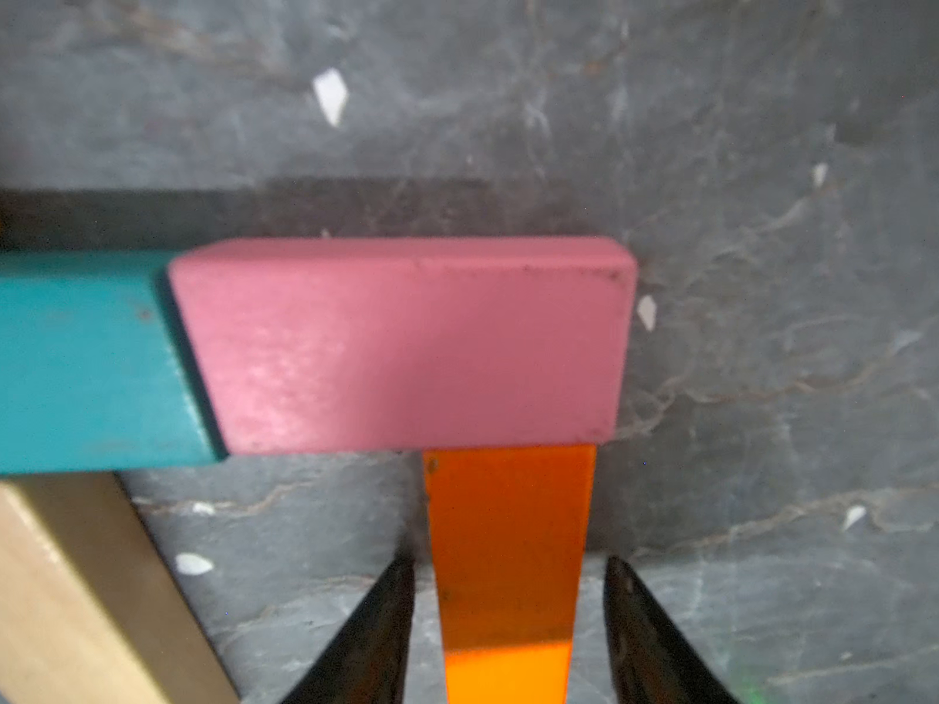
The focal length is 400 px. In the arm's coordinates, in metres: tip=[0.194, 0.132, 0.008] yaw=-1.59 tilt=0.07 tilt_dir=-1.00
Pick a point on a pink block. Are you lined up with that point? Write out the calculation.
Pink block: at (404, 347)
Going straight down, the gripper lands at: (521, 577)
Error right in the image ~ -0.018 m
Error up in the image ~ 0.063 m
Image right, in the arm's axes = (cos(yaw), sin(yaw)) = (cos(-1.59), sin(-1.59)) = (-0.019, -1.000)
Image up, in the arm's axes = (-sin(yaw), cos(yaw)) = (1.000, -0.019)
Move = error right * image right + error up * image up = -0.018 * (-0.019, -1.000) + 0.063 * (1.000, -0.019) = (0.063, 0.017) m
Target = tip + move = (0.194, 0.132) + (0.063, 0.017) = (0.257, 0.149) m
Distance to move = sqrt(0.063**2 + 0.017**2) = 0.065 m
Lined up (within 0.02 m)? 0.065 >= 0.02, so no
